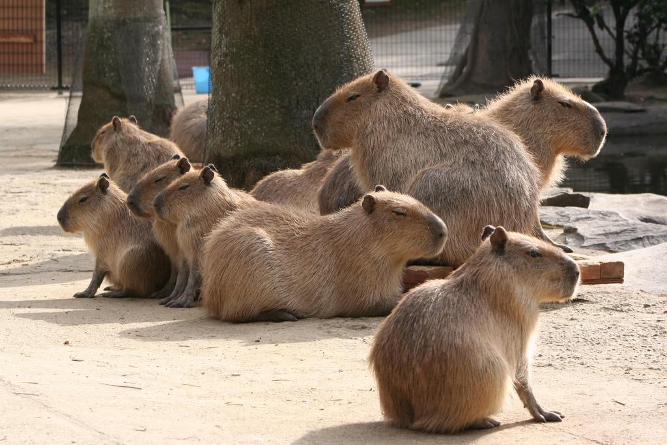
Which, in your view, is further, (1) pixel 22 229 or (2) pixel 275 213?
(1) pixel 22 229

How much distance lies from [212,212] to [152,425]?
5.31 meters

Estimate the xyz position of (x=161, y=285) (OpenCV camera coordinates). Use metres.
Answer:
(-1.07, 0.39, 13.36)

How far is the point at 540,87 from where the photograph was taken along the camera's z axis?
1293 cm

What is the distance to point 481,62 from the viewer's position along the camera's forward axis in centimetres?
3697

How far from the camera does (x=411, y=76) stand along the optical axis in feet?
142

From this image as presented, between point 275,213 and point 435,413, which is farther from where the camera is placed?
point 275,213

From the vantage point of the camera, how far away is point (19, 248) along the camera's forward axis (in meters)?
15.7

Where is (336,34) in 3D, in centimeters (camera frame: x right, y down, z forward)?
(2, -142, 1627)

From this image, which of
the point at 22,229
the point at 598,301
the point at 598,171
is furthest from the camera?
the point at 598,171

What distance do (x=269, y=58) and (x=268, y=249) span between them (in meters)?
5.07

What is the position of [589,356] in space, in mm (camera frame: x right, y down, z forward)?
(1118, 587, 9383)

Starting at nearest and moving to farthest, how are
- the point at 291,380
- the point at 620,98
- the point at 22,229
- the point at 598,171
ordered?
the point at 291,380 < the point at 22,229 < the point at 598,171 < the point at 620,98

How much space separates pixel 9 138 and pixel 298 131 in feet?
46.2

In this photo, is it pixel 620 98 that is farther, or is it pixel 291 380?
pixel 620 98

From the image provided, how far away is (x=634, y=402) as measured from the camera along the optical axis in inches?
316

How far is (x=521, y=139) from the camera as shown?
507 inches

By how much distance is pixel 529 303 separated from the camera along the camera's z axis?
26.1 feet

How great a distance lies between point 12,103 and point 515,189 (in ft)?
89.8

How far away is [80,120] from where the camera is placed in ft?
80.1

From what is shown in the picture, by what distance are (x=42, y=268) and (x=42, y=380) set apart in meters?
6.53

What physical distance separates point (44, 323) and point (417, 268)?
2.21m

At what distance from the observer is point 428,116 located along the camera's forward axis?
40.7 feet
